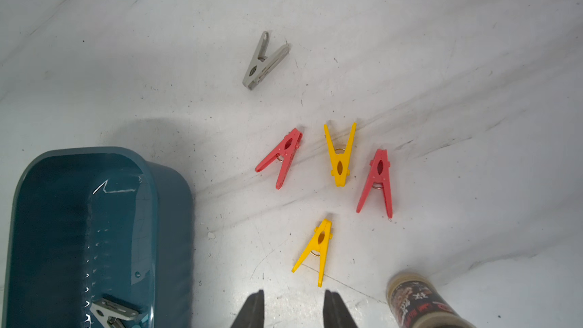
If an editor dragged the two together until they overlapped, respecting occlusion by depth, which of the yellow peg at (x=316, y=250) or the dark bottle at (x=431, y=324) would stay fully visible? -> The dark bottle.
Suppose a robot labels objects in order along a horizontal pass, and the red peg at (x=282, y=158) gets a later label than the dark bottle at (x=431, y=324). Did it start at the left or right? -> Right.
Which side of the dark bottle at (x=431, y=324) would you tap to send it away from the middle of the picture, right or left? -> Left.
